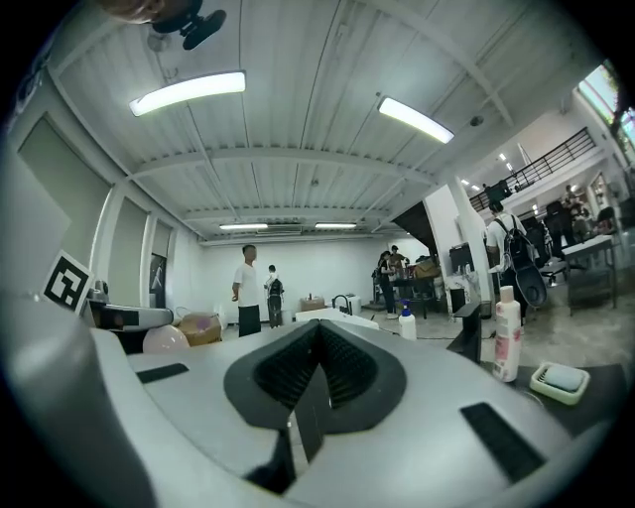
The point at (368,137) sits 1.298 m from the camera.
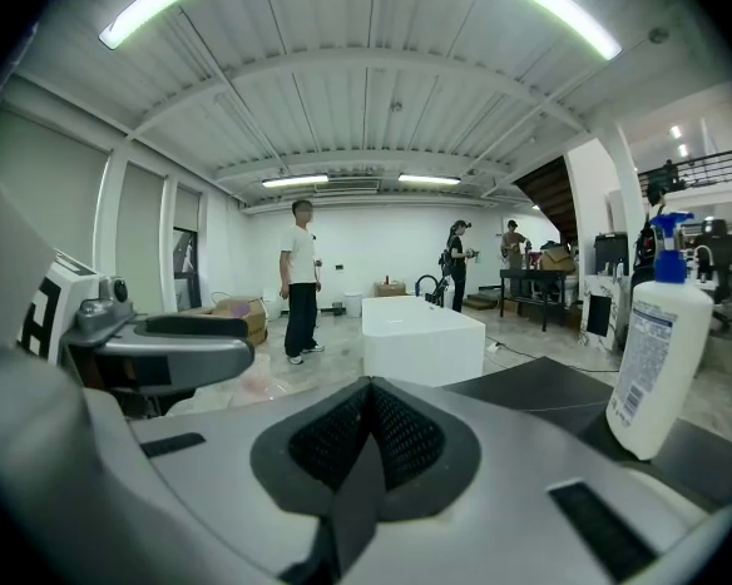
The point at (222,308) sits 1.614 m from the camera.
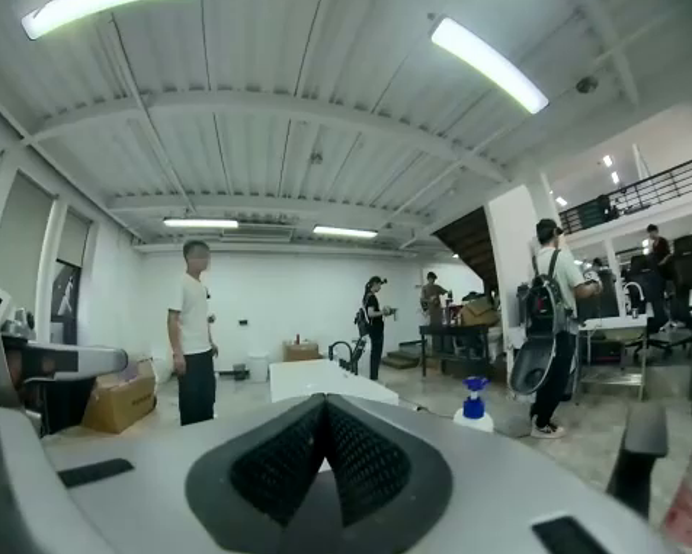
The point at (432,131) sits 1.542 m from the camera.
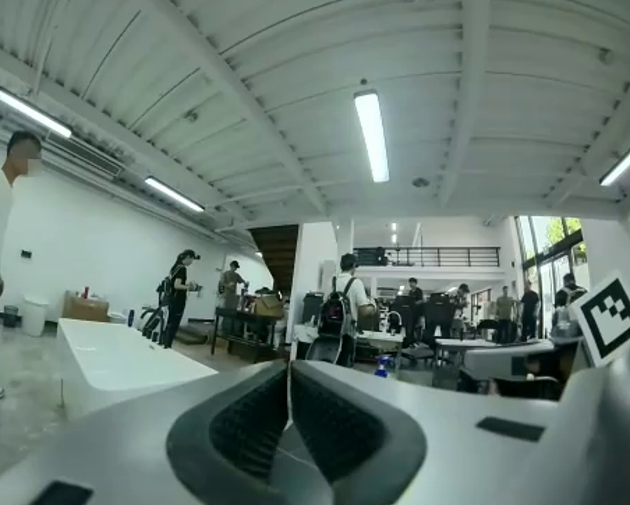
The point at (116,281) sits 2.074 m from the camera.
